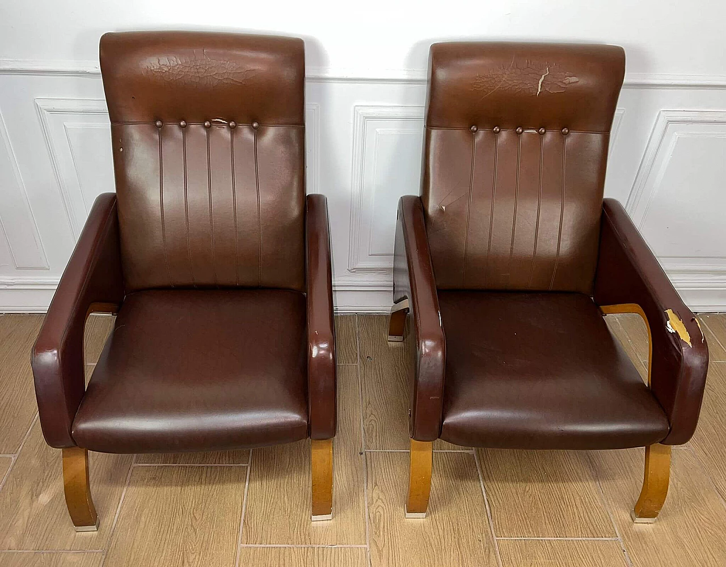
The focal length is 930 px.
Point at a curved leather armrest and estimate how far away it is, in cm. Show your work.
Pixel: (68, 321)
Endpoints: (49, 443), (112, 193)
Size in pixels = sqrt((112 - 49)**2 + (443 - 193)**2) = 258 px
Actual size ~ 55.6 cm
Depth = focal length * actual size / size in pixels = 930 * 55.6 / 258 = 200.4 cm
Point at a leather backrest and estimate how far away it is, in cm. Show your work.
Pixel: (207, 158)
Endpoints: (189, 32), (227, 284)
Size in pixels = sqrt((227 - 189)**2 + (284 - 32)**2) = 255 px
Actual size ~ 61.7 cm
Depth = focal length * actual size / size in pixels = 930 * 61.7 / 255 = 225.0 cm
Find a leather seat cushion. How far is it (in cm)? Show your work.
Pixel: (199, 374)
Endpoints: (81, 404), (303, 346)
Size in pixels = sqrt((303 - 81)**2 + (404 - 346)**2) = 229 px
Actual size ~ 50.9 cm
Depth = focal length * actual size / size in pixels = 930 * 50.9 / 229 = 206.7 cm
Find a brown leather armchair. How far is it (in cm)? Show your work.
Pixel: (196, 268)
Endpoints: (91, 529), (222, 36)
Size in pixels = sqrt((222 - 91)**2 + (529 - 36)**2) = 510 px
Actual size ~ 119.6 cm
Depth = focal length * actual size / size in pixels = 930 * 119.6 / 510 = 218.1 cm
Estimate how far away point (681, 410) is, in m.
2.006
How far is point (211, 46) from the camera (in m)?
2.146
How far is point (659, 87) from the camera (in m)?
2.423
